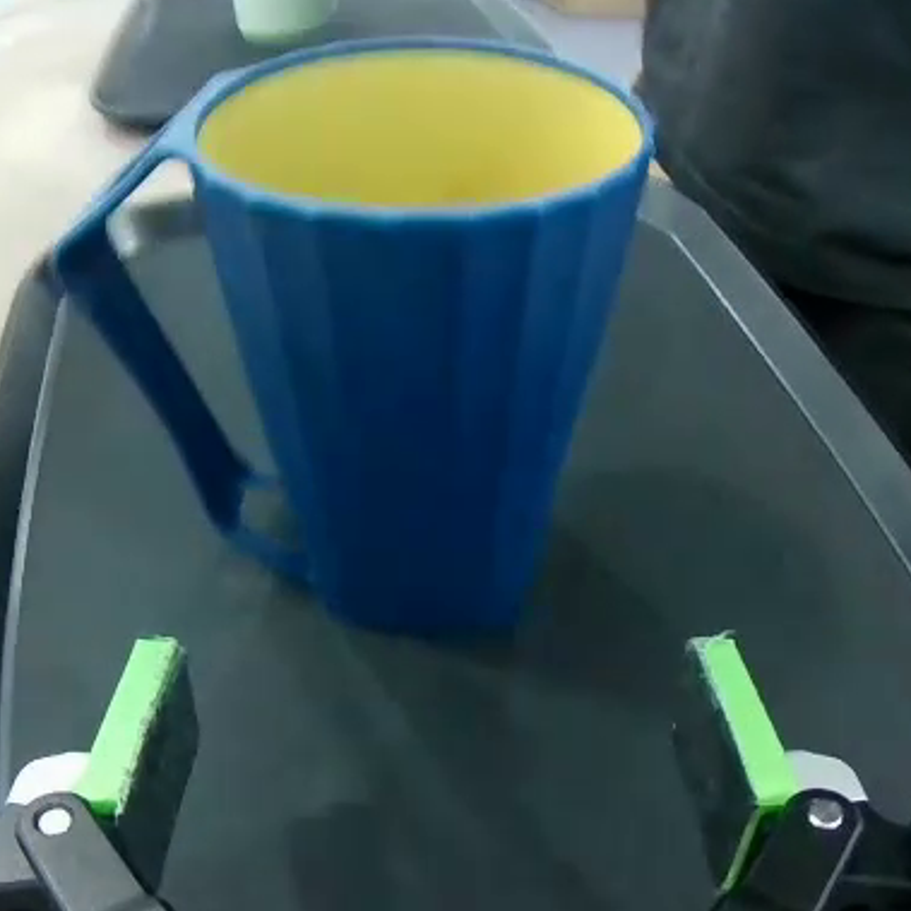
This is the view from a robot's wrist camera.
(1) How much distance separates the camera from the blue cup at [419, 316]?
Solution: 13.1 centimeters
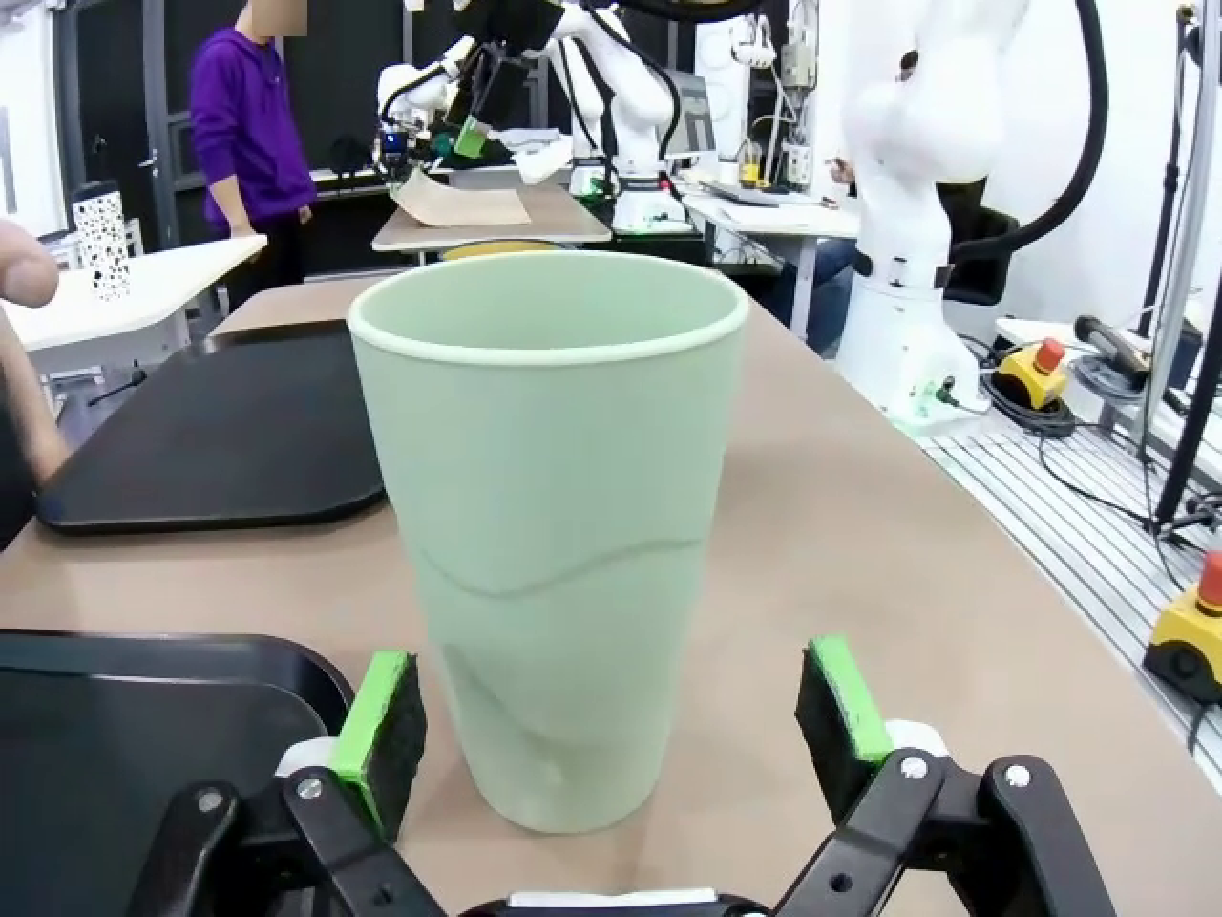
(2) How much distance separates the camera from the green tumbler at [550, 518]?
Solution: 12.5 centimeters
